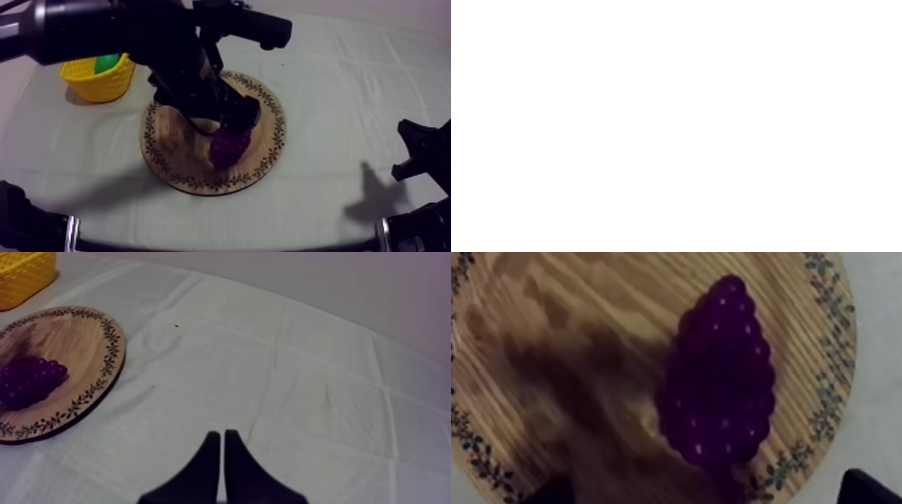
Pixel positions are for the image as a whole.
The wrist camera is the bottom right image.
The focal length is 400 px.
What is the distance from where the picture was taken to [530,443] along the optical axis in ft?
0.947

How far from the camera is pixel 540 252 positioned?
27.8 centimetres

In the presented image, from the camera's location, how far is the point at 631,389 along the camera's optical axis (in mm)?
284

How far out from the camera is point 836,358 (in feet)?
0.890

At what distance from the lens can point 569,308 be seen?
28.0 cm

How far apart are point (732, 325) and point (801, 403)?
0.074 metres

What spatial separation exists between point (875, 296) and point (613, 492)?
24.7cm

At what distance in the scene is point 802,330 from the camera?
0.895 ft

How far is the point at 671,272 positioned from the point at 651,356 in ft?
0.202

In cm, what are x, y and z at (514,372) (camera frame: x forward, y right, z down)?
(28.5, -12.2, -0.4)

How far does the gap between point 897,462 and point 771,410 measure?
11.5 cm

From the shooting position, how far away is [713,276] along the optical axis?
27.6 centimetres

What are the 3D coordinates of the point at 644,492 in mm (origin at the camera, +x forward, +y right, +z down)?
(289, -24, 85)

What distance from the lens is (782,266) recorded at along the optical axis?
0.890 feet
